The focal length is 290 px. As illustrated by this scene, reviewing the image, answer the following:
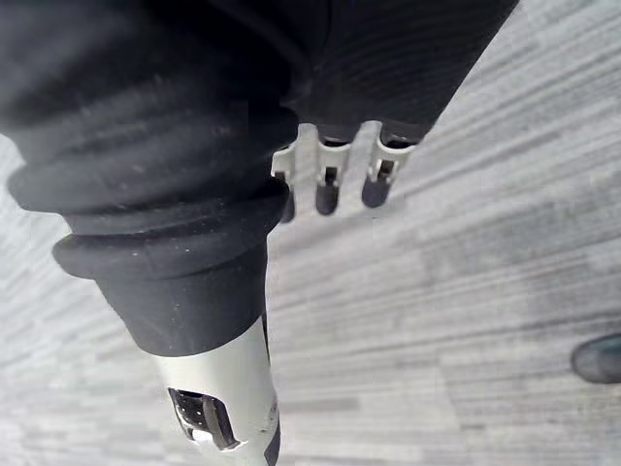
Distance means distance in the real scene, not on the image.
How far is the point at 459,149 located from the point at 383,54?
44.0 centimetres

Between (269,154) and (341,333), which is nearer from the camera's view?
(269,154)

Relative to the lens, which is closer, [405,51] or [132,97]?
[132,97]

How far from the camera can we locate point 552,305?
1.313ft

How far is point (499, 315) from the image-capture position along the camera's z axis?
1.412 feet

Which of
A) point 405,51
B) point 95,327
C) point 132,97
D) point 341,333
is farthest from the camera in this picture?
point 95,327

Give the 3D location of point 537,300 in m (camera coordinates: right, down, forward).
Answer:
(0.327, 0.077, 0.408)

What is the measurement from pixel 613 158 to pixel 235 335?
0.517 metres

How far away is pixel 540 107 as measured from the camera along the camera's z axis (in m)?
0.396

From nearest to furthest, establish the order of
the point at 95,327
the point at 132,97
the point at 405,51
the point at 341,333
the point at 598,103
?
the point at 132,97, the point at 405,51, the point at 598,103, the point at 341,333, the point at 95,327

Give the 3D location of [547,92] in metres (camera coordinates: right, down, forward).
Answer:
(0.330, -0.205, 0.390)

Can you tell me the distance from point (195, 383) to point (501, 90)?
20.82 inches

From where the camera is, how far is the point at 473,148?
439 mm

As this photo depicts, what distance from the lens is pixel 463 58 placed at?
0.080 metres

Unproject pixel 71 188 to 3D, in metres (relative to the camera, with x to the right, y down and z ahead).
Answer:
(-0.040, -0.010, 0.051)

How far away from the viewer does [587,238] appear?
37.9cm

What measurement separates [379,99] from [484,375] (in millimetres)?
494

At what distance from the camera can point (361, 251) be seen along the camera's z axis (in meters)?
0.529

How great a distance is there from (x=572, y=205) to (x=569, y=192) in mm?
17

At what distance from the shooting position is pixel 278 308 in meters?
0.624

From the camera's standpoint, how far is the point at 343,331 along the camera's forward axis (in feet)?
1.804

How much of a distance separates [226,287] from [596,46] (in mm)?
556

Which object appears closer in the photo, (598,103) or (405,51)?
(405,51)
